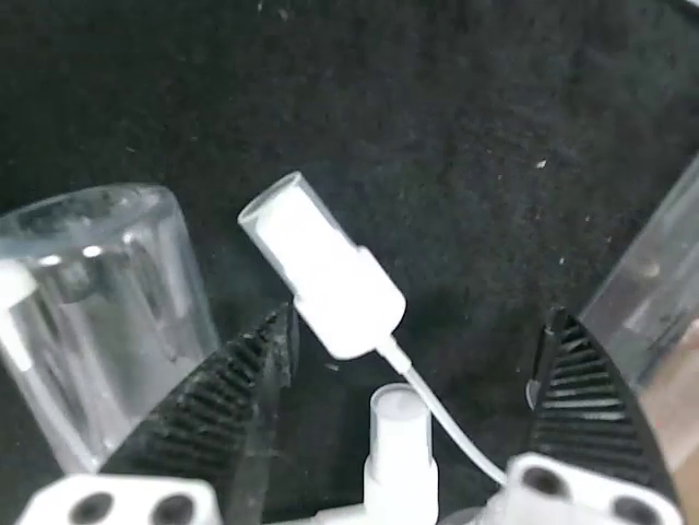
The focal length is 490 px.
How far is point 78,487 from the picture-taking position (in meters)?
0.075

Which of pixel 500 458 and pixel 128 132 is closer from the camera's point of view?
pixel 128 132

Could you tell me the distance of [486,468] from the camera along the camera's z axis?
15.7 cm

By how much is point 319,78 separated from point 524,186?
2.27 inches

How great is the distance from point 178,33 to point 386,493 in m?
0.133

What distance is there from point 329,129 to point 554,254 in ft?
0.225

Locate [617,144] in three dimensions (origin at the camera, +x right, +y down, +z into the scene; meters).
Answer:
(0.064, -0.029, 0.122)

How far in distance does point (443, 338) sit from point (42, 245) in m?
0.108

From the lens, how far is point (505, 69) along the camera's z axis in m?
0.115

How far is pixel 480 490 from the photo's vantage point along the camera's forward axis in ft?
0.550

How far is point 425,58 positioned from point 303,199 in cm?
4.3

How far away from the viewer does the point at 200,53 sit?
0.362ft

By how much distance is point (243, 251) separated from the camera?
132 millimetres

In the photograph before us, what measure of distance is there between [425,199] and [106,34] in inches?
3.23

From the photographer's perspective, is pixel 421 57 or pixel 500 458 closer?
pixel 421 57

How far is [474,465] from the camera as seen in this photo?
16.3 centimetres

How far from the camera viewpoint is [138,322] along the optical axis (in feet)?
0.443

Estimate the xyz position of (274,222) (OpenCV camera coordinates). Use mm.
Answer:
(-21, -10, 119)

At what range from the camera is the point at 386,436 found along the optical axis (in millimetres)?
137

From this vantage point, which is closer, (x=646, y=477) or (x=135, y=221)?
(x=646, y=477)

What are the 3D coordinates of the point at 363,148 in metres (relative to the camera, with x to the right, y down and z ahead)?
(0.001, -0.028, 0.121)

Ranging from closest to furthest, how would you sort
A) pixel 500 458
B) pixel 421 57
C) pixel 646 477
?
pixel 646 477
pixel 421 57
pixel 500 458

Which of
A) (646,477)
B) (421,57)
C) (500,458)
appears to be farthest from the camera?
(500,458)
